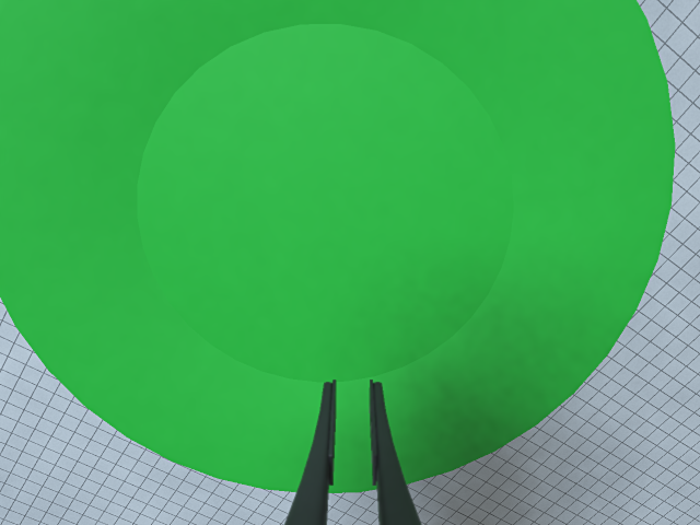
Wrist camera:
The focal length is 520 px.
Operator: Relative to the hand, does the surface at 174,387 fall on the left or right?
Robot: left
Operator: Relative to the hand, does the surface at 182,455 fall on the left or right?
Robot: left
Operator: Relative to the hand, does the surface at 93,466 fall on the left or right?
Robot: left
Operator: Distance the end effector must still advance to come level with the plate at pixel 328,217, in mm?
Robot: 98 millimetres
